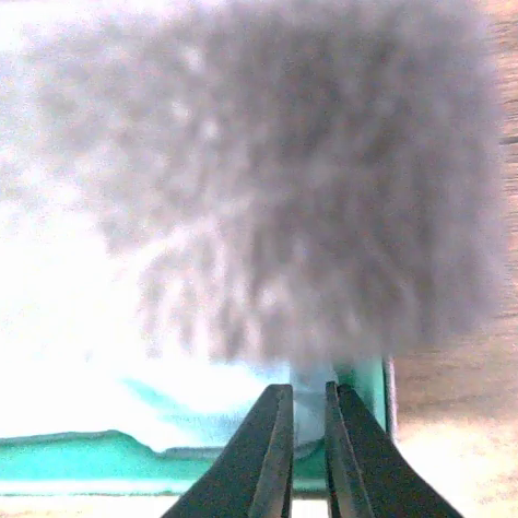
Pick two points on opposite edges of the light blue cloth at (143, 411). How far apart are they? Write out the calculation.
Physical size ≈ 2.1 cm
Opposite edges: (142, 443), (145, 363)
Size in pixels = √((145 − 142)² + (443 − 363)²) = 80 px
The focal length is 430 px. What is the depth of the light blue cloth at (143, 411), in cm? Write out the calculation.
Distance = focal length × physical size / size in pixels = 430 × 2.1 / 80 = 11.3 cm
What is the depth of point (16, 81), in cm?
10.2
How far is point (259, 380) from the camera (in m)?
0.106
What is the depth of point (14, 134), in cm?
10.3
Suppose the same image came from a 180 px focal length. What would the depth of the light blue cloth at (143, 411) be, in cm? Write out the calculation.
Distance = focal length × physical size / size in pixels = 180 × 2.1 / 80 = 4.7 cm
